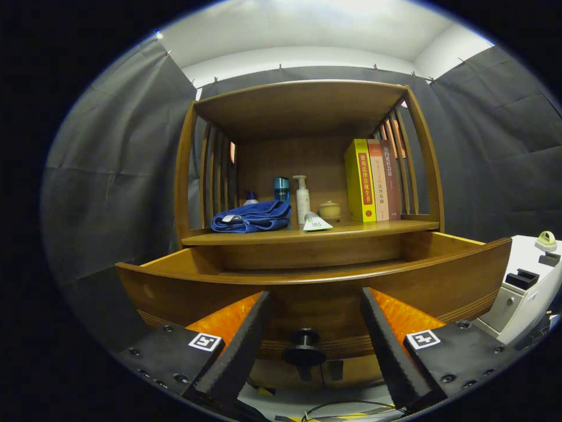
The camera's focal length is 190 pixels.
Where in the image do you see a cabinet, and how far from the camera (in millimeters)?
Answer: 303,105, 472 millimetres
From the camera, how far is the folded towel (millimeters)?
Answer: 471 millimetres.
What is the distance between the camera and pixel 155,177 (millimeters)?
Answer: 853 millimetres.
